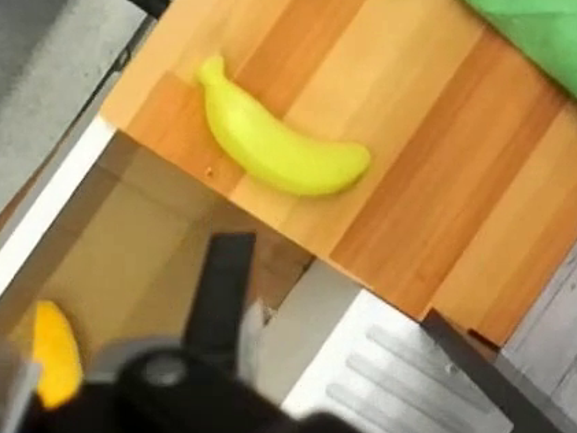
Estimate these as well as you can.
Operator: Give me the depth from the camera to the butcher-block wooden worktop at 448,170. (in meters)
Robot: Approximately 0.512 m
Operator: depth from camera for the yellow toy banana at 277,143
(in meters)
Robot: Approximately 0.475 m
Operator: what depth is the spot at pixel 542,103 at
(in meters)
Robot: Approximately 0.510 m
